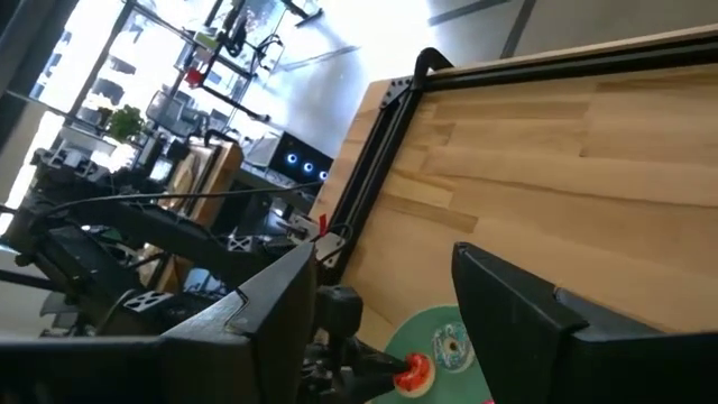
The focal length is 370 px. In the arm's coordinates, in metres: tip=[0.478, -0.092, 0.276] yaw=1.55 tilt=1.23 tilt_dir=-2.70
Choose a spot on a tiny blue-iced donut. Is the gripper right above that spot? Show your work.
Tiny blue-iced donut: pixel (454, 357)
Going straight down, the gripper lands at: (692, 380)
Error right in the image ≈ -0.172 m
Error up in the image ≈ 0.042 m
Image right, in the arm's axes = (cos(yaw), sin(yaw)) = (cos(1.55), sin(1.55)) = (0.021, 1.000)
Image up, in the arm's axes = (-sin(yaw), cos(yaw)) = (-1.000, 0.021)
Move = error right × image right + error up × image up = -0.172 × (0.021, 1.000) + 0.042 × (-1.000, 0.021) = (-0.046, -0.171) m
Target = tip + move = (0.478, -0.092) + (-0.046, -0.171) = (0.432, -0.263) m
Distance to move = √((-0.046)² + (-0.171)²) = 0.177 m
Lined up (within 0.02 m)? 0.177 ≥ 0.02, so no
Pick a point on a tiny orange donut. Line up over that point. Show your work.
Tiny orange donut: pixel (412, 382)
Going straight down, the gripper lands at: (692, 380)
Error right in the image ≈ -0.226 m
Error up in the image ≈ 0.026 m
Image right, in the arm's axes = (cos(yaw), sin(yaw)) = (cos(1.55), sin(1.55)) = (0.021, 1.000)
Image up, in the arm's axes = (-sin(yaw), cos(yaw)) = (-1.000, 0.021)
Move = error right × image right + error up × image up = -0.226 × (0.021, 1.000) + 0.026 × (-1.000, 0.021) = (-0.031, -0.225) m
Target = tip + move = (0.478, -0.092) + (-0.031, -0.225) = (0.447, -0.317) m
Distance to move = √((-0.031)² + (-0.225)²) = 0.227 m
Lined up before moving (within 0.02 m)? 0.227 ≥ 0.02, so no
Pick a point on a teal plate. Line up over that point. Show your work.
Teal plate: pixel (410, 338)
Going straight down, the gripper lands at: (692, 380)
Error right in the image ≈ -0.228 m
Error up in the image ≈ 0.073 m
Image right, in the arm's axes = (cos(yaw), sin(yaw)) = (cos(1.55), sin(1.55)) = (0.021, 1.000)
Image up, in the arm's axes = (-sin(yaw), cos(yaw)) = (-1.000, 0.021)
Move = error right × image right + error up × image up = -0.228 × (0.021, 1.000) + 0.073 × (-1.000, 0.021) = (-0.078, -0.226) m
Target = tip + move = (0.478, -0.092) + (-0.078, -0.226) = (0.400, -0.318) m
Distance to move = √((-0.078)² + (-0.226)²) = 0.239 m
Lined up before moving (within 0.02 m)? 0.239 ≥ 0.02, so no
